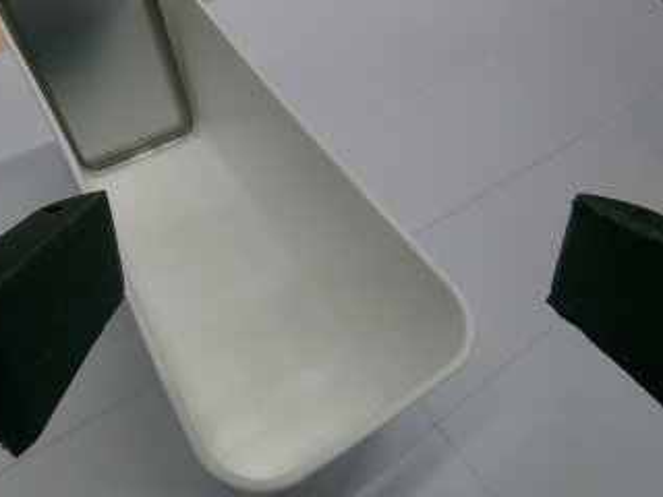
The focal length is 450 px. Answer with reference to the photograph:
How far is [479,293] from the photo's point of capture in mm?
271

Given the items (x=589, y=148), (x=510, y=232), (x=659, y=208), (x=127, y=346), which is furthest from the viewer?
(x=589, y=148)

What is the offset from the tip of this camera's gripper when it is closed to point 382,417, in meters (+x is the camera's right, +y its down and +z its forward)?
(0.015, 0.052, 0.020)

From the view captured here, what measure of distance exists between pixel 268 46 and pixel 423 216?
0.207m

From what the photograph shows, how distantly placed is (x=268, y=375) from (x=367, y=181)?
15.0 centimetres

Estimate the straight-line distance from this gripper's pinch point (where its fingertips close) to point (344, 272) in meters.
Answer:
0.110

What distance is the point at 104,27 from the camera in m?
0.251

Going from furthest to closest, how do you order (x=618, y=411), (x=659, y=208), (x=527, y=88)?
(x=527, y=88) > (x=659, y=208) > (x=618, y=411)

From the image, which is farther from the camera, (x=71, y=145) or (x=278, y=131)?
(x=71, y=145)

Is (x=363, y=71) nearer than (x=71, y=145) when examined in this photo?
No

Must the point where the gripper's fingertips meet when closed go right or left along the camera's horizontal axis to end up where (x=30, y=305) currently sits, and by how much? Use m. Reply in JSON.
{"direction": "left", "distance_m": 0.043}

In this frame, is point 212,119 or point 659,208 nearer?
point 212,119

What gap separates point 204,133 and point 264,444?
0.202 m

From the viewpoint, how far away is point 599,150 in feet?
1.196

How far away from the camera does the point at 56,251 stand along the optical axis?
2.71 inches

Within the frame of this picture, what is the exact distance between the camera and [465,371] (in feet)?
0.795

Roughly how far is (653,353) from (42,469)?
0.223 m

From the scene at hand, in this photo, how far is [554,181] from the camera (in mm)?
337

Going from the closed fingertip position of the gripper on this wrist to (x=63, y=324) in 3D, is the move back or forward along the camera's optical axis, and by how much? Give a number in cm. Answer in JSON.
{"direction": "back", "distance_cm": 3.8}

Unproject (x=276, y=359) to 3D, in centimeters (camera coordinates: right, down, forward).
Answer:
(-2.8, 5.6, 22.8)

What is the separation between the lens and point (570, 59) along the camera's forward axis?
1.425 ft

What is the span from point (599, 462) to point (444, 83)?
0.294m

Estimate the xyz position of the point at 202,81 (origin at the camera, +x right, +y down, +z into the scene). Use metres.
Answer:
(-0.079, -0.101, 0.269)

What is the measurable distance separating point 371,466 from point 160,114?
24.7 centimetres

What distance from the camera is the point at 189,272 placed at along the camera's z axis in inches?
9.78

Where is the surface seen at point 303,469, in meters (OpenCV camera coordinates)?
(-0.007, 0.058, 0.117)

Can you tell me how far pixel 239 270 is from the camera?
0.831ft
